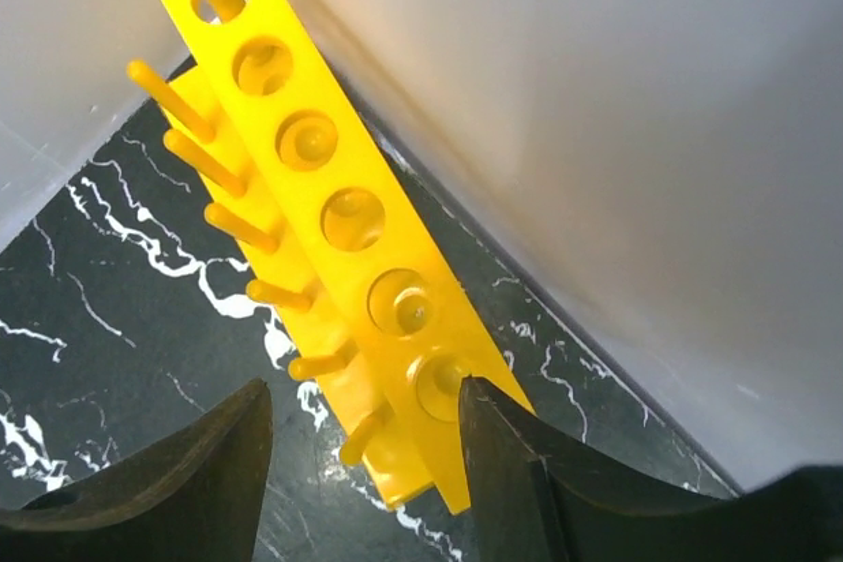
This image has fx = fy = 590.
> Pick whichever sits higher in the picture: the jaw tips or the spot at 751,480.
The jaw tips.
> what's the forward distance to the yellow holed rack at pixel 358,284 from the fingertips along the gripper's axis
0.048m.
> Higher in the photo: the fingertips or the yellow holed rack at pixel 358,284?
The yellow holed rack at pixel 358,284.
